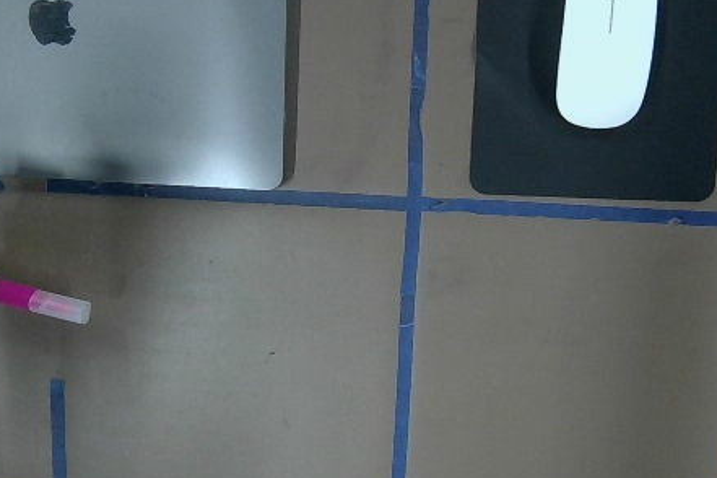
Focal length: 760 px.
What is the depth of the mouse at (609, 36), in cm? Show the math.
True span ≈ 5.9 cm
Opposite edges: (561, 31), (655, 41)
Apparent span = √((655 − 561)² + (41 − 31)²) = 95 px
Distance from the camera = focal length × true span ÷ apparent span = 760 × 5.9 ÷ 95 = 47.2 cm
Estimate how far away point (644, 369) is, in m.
0.533
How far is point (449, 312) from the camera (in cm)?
52.8
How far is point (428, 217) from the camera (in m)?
0.517
